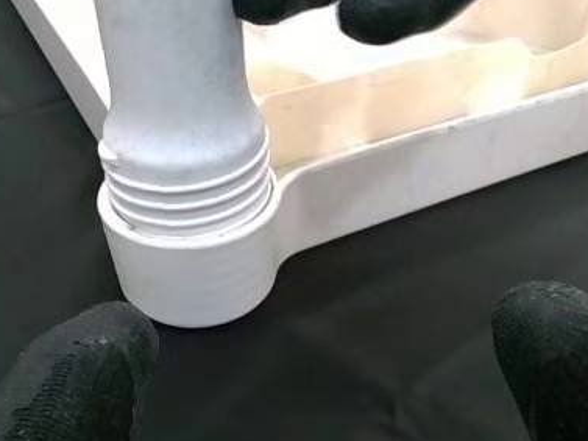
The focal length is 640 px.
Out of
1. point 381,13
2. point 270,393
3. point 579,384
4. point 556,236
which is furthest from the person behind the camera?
point 556,236

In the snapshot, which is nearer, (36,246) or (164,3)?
(164,3)

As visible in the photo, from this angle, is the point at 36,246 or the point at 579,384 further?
the point at 36,246

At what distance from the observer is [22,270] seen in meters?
0.23

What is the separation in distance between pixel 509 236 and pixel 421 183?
0.147ft

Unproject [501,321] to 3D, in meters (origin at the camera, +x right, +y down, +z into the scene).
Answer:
(0.033, 0.016, 0.100)

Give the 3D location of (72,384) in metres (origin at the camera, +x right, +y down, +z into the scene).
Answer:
(-0.026, 0.019, 0.074)

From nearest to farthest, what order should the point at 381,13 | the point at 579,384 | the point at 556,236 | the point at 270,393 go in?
the point at 579,384
the point at 381,13
the point at 270,393
the point at 556,236

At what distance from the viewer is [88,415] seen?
7.3 cm

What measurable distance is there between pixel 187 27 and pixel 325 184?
0.09m

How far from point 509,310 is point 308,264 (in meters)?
0.15

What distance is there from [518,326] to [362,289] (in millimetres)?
143

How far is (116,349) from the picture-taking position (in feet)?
0.28

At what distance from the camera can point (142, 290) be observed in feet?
0.66

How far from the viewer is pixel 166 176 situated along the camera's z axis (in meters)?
0.18

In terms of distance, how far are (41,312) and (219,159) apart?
9.2 centimetres

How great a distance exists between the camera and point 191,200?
181 mm

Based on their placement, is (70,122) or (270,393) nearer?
(270,393)

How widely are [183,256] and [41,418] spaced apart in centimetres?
12.1

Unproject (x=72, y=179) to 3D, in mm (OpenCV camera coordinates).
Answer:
(-98, -18, 281)

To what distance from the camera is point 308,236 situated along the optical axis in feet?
0.79

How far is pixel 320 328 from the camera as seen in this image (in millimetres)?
221

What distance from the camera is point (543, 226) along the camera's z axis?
0.893 ft
